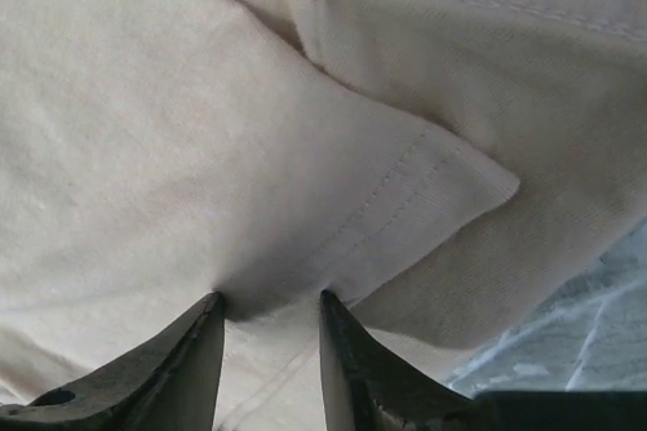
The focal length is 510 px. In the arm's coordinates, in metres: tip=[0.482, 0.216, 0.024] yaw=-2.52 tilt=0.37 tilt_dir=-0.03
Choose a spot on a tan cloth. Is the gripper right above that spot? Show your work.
Tan cloth: at (118, 129)
Spot straight below the gripper: (274, 297)
Error right in the image ≈ -0.042 m
Error up in the image ≈ 0.048 m
Image right, in the arm's axes = (cos(yaw), sin(yaw)) = (cos(-2.52), sin(-2.52)) = (-0.813, -0.582)
Image up, in the arm's axes = (-sin(yaw), cos(yaw)) = (0.582, -0.813)
Move = error right × image right + error up × image up = -0.042 × (-0.813, -0.582) + 0.048 × (0.582, -0.813) = (0.062, -0.015) m
Target = tip + move = (0.482, 0.216) + (0.062, -0.015) = (0.544, 0.201) m
Distance to move = √(0.062² + (-0.015)²) = 0.064 m
Lined up (within 0.02 m)? 0.064 ≥ 0.02, so no
